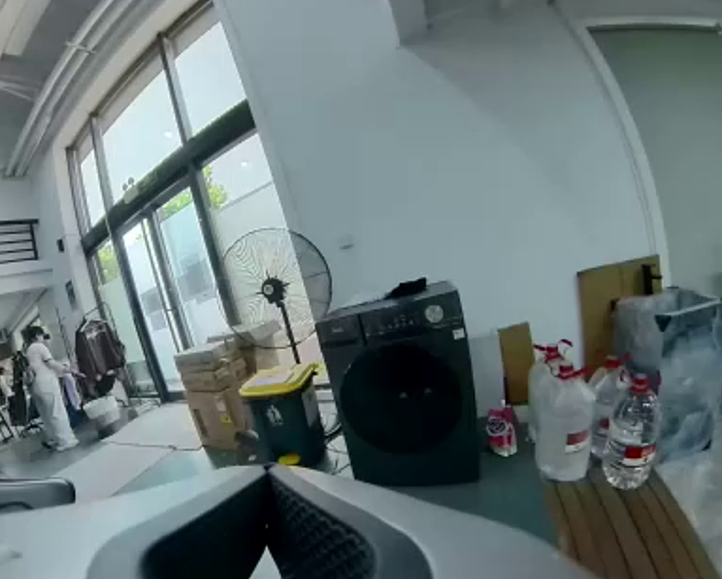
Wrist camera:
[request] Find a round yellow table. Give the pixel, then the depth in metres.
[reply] No round yellow table in view.
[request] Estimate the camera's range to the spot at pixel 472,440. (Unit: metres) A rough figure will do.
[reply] 1.1
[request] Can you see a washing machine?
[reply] Yes.
